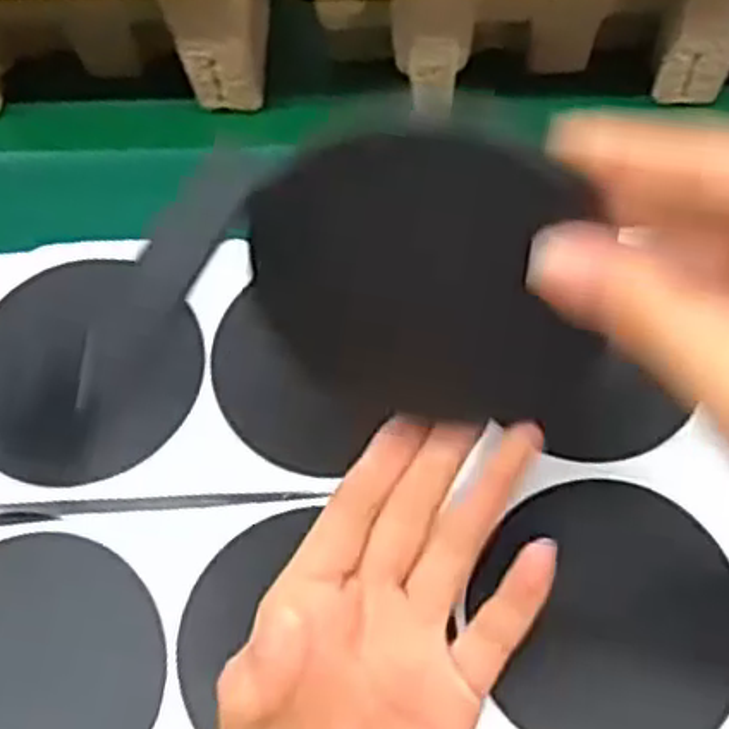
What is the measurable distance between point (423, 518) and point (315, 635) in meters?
0.047

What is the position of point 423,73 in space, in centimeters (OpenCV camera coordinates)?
(2.9, -14.2, 48.7)

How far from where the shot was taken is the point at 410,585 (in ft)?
1.058

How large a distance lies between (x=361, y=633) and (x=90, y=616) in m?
0.111

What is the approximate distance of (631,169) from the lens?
245mm

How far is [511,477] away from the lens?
312 mm

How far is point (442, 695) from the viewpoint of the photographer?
0.312 metres

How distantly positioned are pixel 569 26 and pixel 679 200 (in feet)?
0.966

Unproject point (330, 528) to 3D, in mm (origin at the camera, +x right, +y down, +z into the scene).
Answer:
(-10, 50, 322)

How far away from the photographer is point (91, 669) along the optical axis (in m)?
0.365

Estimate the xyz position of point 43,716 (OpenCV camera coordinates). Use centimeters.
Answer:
(-10.7, 11.6, 35.9)

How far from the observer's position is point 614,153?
24.6 centimetres

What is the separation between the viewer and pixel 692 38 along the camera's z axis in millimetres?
469

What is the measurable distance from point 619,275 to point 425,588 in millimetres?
123

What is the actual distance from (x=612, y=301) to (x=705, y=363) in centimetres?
2.7

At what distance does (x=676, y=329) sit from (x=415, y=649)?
5.21 inches

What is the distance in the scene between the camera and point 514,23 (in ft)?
1.650

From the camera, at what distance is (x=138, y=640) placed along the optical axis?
367 millimetres
